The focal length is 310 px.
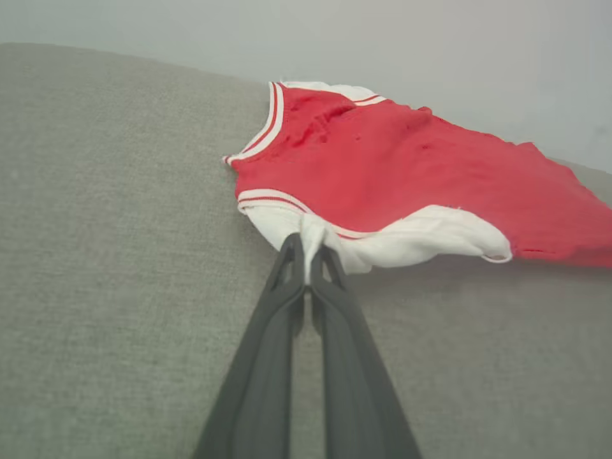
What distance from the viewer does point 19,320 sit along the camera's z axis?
0.503ft

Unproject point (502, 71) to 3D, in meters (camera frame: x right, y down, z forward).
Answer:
(0.384, -0.308, 0.570)

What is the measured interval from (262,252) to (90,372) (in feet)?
0.348

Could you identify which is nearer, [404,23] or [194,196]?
[194,196]

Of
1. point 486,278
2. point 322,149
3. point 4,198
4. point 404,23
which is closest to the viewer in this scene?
point 4,198

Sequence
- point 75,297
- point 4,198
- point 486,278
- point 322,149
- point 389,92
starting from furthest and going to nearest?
point 389,92
point 322,149
point 486,278
point 4,198
point 75,297

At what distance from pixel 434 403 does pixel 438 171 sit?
0.719 feet

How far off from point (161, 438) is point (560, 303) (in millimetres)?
283

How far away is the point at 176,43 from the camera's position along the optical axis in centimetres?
53.0

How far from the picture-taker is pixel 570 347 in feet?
0.693

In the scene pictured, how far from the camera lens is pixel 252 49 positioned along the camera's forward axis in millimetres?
538

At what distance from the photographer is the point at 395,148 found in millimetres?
317

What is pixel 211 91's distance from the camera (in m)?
0.344

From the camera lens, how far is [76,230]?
0.621ft

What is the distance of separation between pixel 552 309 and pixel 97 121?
1.301ft

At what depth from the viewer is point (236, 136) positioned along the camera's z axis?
285 mm

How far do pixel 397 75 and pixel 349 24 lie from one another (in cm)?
13.1

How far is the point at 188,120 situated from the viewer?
28.8 cm

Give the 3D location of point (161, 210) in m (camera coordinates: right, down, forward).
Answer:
(-0.095, -0.013, 0.210)

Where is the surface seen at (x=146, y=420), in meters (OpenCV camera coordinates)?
(-0.071, 0.085, 0.142)

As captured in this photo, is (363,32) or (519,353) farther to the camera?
(363,32)

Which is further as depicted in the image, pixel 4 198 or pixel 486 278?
pixel 486 278

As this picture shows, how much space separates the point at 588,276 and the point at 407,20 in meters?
0.478
